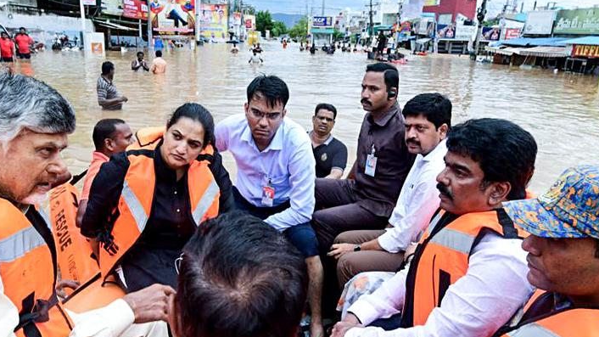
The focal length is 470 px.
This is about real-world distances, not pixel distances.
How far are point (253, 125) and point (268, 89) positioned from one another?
30 centimetres

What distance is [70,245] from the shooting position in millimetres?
3151

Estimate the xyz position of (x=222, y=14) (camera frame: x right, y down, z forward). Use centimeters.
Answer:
(-879, -1739, 5342)

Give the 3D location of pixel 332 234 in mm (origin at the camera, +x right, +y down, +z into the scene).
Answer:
(262, 549, 3876)

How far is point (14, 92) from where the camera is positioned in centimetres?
145

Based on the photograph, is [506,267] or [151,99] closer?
[506,267]

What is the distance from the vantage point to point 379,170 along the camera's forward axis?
12.9 ft

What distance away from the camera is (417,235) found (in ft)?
10.5

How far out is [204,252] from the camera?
101 centimetres

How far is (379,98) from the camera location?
13.2 ft

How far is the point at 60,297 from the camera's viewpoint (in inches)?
97.3

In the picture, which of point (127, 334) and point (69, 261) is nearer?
point (127, 334)

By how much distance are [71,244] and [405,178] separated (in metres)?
2.52

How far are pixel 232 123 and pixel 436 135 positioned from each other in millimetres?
1548

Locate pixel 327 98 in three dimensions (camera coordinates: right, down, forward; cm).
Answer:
(84, -219, 1509)

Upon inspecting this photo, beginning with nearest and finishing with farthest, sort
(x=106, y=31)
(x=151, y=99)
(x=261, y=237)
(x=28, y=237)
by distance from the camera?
1. (x=261, y=237)
2. (x=28, y=237)
3. (x=151, y=99)
4. (x=106, y=31)

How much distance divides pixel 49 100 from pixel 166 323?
117cm

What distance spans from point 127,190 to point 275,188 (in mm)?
1366

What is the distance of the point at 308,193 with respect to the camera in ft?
11.6

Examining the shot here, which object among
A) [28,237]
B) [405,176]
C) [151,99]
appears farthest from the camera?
[151,99]

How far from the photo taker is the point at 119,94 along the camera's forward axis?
1087 cm

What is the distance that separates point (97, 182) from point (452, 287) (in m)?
1.93

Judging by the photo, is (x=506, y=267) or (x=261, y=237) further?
(x=506, y=267)
